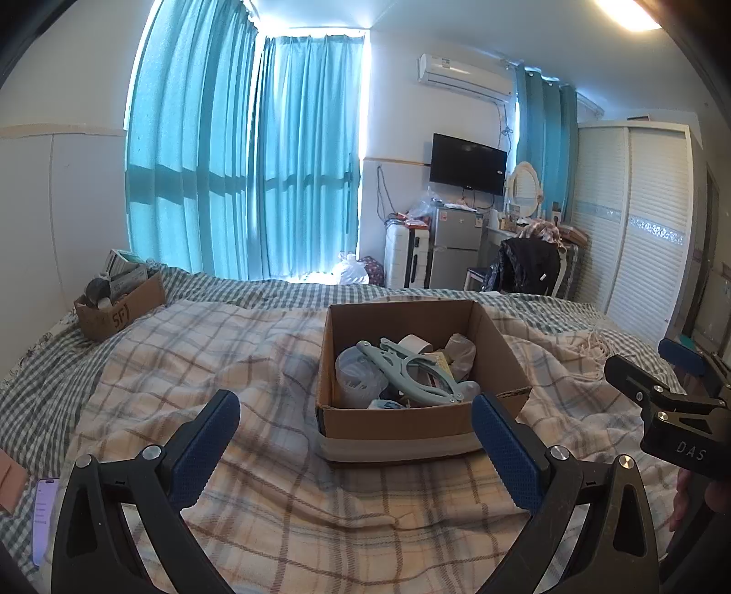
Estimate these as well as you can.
spatial distance the spot at pixel column 246, row 353 to the spot at pixel column 585, row 363 (inches): 23
lens-to-spot at pixel column 188, row 137 distance (inches): 39
range the spot at pixel column 387, row 131 to the spot at pixel column 208, row 125 (inches): 56
more distant: the spot at pixel column 208, row 125 or the spot at pixel column 352, row 176: spot at pixel column 352, row 176
the spot at pixel column 246, row 353 observed depth (inches): 16
